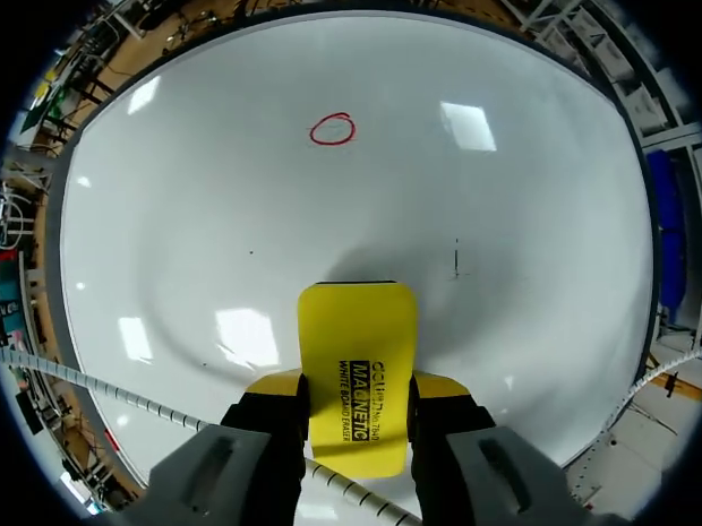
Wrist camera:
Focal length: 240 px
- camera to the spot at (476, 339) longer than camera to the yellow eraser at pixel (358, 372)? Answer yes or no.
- yes
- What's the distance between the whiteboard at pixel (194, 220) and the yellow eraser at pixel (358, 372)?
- My estimate is 13.7 cm.
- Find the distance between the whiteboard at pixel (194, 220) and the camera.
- The depth is 13.2 cm.
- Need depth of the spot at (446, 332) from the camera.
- Roughly 13.5 cm from the viewpoint.
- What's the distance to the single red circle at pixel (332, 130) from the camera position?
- Looks like 13.2 cm.
